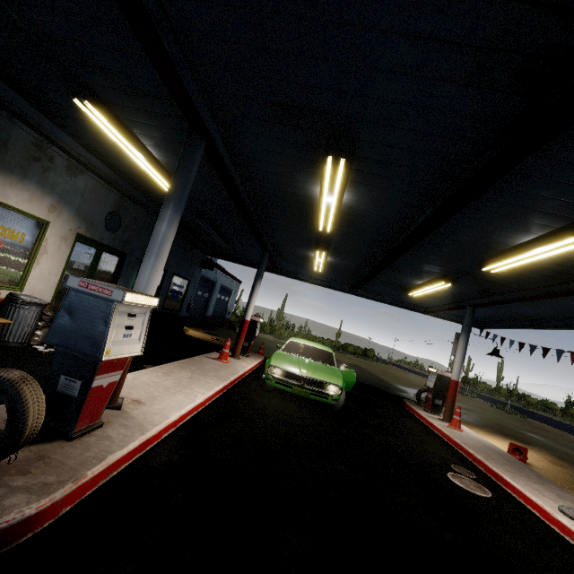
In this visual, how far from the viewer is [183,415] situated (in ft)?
14.0

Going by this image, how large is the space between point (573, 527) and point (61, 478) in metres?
6.47

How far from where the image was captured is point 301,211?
20.8 ft

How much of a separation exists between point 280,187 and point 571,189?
4.16 metres

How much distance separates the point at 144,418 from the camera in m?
3.68

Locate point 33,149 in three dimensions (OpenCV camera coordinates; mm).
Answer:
(-4852, -2636, 5496)

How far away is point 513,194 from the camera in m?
3.78

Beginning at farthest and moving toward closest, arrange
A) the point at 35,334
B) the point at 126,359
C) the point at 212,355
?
the point at 212,355, the point at 35,334, the point at 126,359

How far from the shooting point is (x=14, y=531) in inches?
72.9

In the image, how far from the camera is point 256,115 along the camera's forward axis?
12.1 feet

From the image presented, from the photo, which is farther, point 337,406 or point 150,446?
point 337,406

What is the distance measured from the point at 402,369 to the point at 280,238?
140ft

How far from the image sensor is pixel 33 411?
219 centimetres

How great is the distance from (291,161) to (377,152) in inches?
53.6

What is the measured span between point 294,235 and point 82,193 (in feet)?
17.3

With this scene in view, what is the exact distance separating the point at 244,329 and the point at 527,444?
34.7ft

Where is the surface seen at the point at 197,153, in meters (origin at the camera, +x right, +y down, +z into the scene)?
(-1.29, -1.92, 4.14)

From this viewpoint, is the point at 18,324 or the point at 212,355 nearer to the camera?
the point at 18,324

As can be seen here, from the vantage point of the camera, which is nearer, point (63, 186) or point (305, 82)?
point (305, 82)

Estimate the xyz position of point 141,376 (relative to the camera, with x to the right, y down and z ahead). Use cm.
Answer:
(-267, 163, 526)

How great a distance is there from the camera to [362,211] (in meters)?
5.50

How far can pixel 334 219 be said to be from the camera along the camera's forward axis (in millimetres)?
6254

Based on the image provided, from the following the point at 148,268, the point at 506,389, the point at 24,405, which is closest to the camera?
the point at 24,405
